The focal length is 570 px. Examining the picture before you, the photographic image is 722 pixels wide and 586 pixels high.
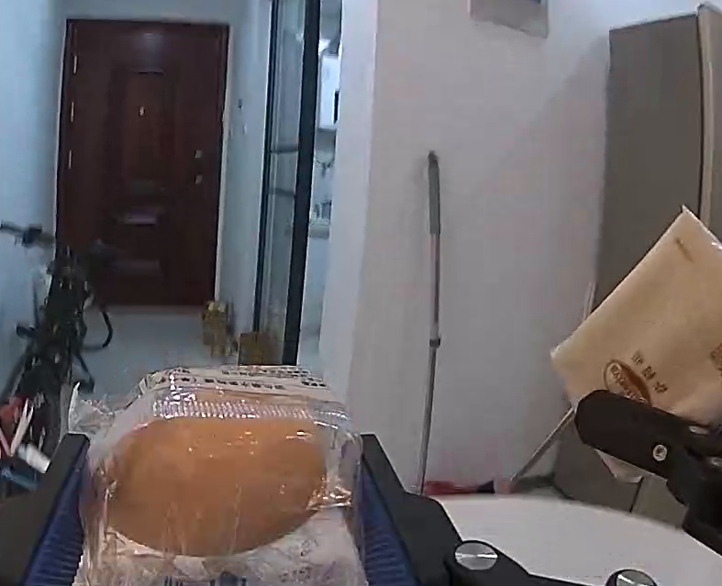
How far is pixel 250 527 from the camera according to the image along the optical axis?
0.332 ft

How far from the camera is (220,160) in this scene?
3.970 metres

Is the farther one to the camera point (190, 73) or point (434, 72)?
point (190, 73)

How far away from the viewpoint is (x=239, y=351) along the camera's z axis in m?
3.169

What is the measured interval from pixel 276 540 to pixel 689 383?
131mm

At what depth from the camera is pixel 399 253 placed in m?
1.639

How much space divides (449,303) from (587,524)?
1151 mm

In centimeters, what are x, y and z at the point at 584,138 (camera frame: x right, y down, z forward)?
(81.5, -52.8, 183.9)

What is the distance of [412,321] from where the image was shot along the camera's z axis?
169.4 centimetres

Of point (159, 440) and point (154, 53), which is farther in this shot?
point (154, 53)

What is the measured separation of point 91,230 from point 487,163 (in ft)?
10.040

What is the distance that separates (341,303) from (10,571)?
1.677 m

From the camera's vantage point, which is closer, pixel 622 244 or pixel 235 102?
pixel 622 244

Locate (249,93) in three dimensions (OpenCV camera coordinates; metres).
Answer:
(-0.669, -1.271, 3.387)

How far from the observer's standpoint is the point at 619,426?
163 millimetres

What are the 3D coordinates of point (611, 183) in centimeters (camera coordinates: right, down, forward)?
(92.5, -38.2, 187.9)

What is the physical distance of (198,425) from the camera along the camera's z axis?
102 millimetres

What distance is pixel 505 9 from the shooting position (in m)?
1.628

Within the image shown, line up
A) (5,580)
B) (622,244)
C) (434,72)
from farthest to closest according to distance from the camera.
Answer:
(622,244), (434,72), (5,580)

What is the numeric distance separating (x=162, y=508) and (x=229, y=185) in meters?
3.902

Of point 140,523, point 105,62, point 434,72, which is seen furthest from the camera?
point 105,62

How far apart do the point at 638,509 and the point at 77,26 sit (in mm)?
4293

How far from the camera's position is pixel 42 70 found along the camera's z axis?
2699 millimetres
